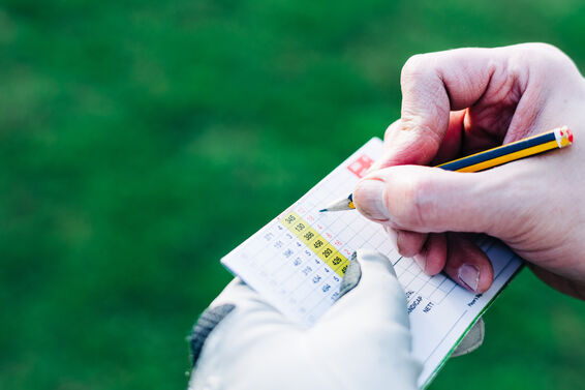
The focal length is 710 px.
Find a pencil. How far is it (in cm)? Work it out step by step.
Position in the image: (491, 157)
Edges: (321, 209), (572, 132)
Span in the image = √((572 - 321)² + (209 - 132)²) = 263 px
Real span ≈ 9.7 cm
Distance = focal length · real span / span in the image = 710 · 9.7 / 263 = 26.2 cm
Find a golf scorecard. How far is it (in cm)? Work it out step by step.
Position in the image: (325, 258)
Edges: (258, 231), (484, 309)
Span in the image = √((484 - 258)² + (309 - 231)²) = 239 px
Real span ≈ 9.2 cm
Distance = focal length · real span / span in the image = 710 · 9.2 / 239 = 27.3 cm
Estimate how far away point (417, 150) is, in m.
0.287
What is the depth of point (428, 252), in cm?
28.3
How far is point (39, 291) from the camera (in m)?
0.390
